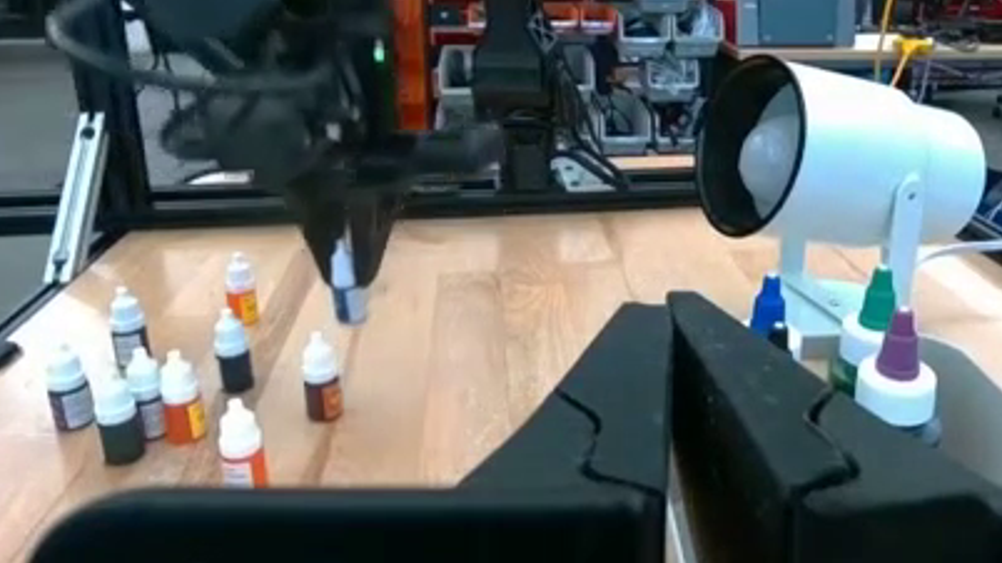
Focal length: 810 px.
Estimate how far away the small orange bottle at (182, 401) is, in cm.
41.8
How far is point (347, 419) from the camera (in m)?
0.439
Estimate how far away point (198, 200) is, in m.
0.753
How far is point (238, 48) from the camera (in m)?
0.339
